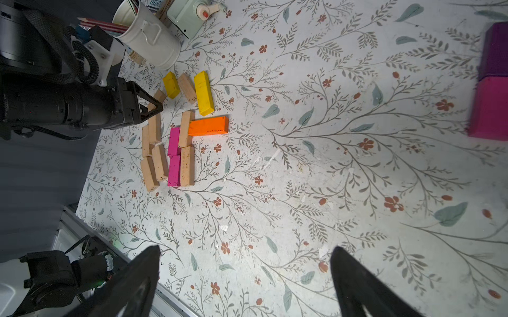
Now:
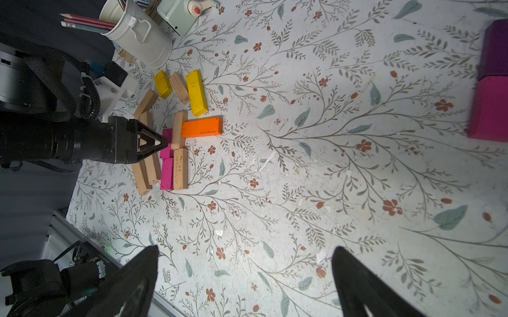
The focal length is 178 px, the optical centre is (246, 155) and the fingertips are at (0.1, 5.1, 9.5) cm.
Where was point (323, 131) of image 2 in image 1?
[326, 130]
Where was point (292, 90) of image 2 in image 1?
[296, 90]
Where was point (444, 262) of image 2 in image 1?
[444, 258]
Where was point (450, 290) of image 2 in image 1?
[450, 285]
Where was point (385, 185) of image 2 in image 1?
[387, 182]
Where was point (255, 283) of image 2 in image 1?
[259, 277]
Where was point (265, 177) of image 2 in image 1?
[269, 175]
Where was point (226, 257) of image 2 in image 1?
[231, 251]
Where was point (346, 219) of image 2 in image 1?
[348, 215]
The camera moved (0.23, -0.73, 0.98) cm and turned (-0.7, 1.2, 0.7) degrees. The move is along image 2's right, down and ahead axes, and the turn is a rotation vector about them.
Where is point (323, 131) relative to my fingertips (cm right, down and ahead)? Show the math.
In image 1: (326, 130)
Lens distortion: small
Without the rotation = (326, 130) rotated by (0.7, -1.2, -0.7) degrees = (321, 127)
Disparity in y = 127 − 131 = -4 px, too small to triangulate
Estimated depth ≈ 26.1 cm
Right of the camera ≈ 11.3 cm
Down from the camera ≈ -3.3 cm
From the fingertips = (right, down, depth) − fingertips = (11.3, -3.3, 26.1) − (0.1, 5.1, 9.5) = (11.2, -8.4, 16.6) cm
Between the fingers? no
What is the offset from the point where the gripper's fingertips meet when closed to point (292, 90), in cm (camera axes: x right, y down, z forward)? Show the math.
In image 1: (296, 90)
Lens distortion: small
Without the rotation = (296, 90) rotated by (0.7, -1.2, -0.7) degrees = (291, 87)
Disparity in y = 87 − 90 = -3 px, too small to triangulate
Estimated depth ≈ 29.2 cm
Right of the camera ≈ 7.6 cm
Down from the camera ≈ -10.0 cm
From the fingertips = (right, down, depth) − fingertips = (7.6, -10.0, 29.2) − (0.1, 5.1, 9.5) = (7.5, -15.1, 19.7) cm
Between the fingers? no
